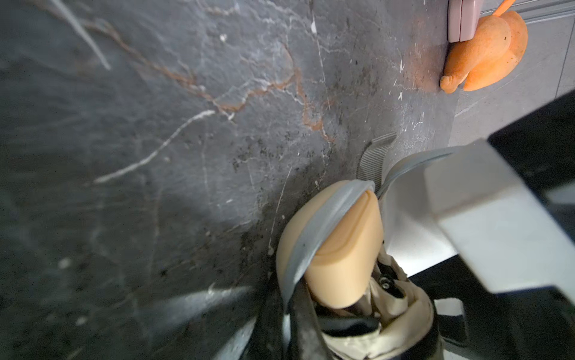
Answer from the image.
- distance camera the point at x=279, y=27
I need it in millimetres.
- Roughly 74 millimetres.
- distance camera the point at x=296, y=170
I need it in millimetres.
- Roughly 95 millimetres.
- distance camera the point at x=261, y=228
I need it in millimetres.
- Roughly 85 millimetres.
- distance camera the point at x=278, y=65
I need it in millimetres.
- Roughly 77 millimetres.
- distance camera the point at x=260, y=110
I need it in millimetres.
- Roughly 74 millimetres.
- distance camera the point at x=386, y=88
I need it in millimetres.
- Roughly 160 millimetres.
